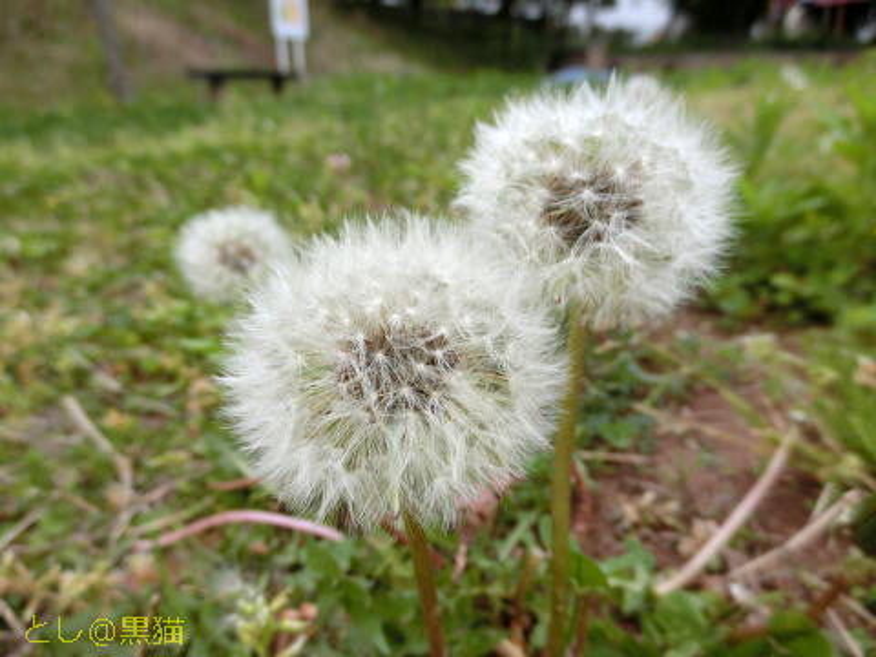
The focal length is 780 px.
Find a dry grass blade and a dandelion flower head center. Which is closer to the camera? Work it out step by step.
Dry grass blade: pixel (732, 519), depth ~ 16.2 cm
Dandelion flower head center: pixel (396, 367), depth ~ 11.6 cm
Comparison: 11.6 < 16.2
Closer: dandelion flower head center
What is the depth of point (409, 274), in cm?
12.2
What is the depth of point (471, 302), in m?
0.12
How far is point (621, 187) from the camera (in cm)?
12.7
